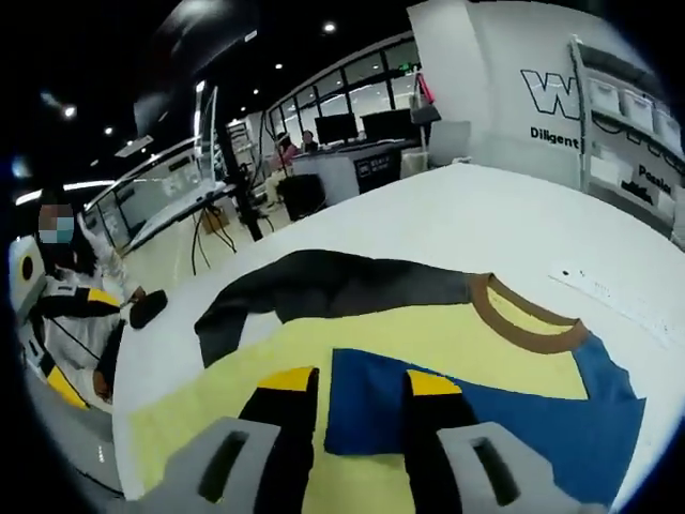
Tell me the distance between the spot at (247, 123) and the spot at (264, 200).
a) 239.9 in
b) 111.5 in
b) 111.5 in
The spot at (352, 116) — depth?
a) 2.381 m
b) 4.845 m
a) 2.381 m
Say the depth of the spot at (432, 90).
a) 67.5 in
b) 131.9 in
a) 67.5 in
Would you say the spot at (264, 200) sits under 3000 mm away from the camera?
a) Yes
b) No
b) No
